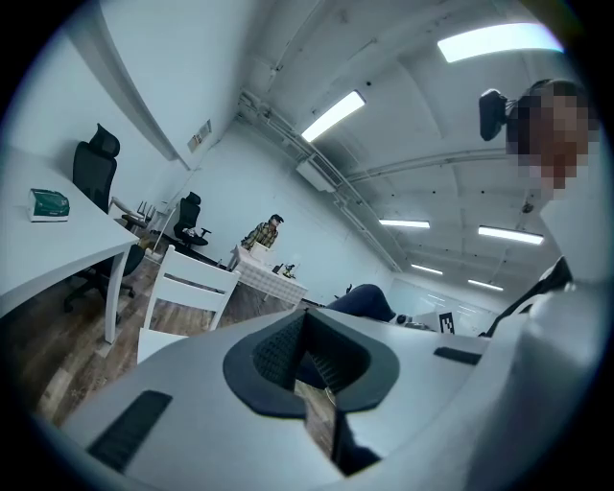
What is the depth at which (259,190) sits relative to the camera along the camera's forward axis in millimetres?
3013

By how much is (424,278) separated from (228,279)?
645.6cm

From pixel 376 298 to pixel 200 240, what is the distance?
2.85 m

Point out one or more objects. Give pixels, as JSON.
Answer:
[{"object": "white chair", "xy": [191, 283]}]

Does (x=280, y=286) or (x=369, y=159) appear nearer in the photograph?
(x=280, y=286)

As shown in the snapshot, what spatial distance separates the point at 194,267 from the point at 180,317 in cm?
103.9

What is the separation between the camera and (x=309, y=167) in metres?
2.84

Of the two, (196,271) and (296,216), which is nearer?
(196,271)

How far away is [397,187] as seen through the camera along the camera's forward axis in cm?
294.4

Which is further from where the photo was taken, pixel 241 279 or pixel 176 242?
pixel 176 242

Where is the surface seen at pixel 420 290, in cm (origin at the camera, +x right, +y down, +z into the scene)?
(436.8, 181.3, 447.2)

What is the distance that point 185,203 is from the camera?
2116 millimetres

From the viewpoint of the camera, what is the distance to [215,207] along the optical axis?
103.39 inches

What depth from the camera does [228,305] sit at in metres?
1.79

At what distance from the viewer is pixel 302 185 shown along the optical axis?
11.417ft

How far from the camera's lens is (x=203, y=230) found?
243.1cm

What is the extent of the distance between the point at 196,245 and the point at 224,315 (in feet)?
5.79

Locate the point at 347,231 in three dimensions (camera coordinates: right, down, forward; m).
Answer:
(1.322, -0.330, 4.360)
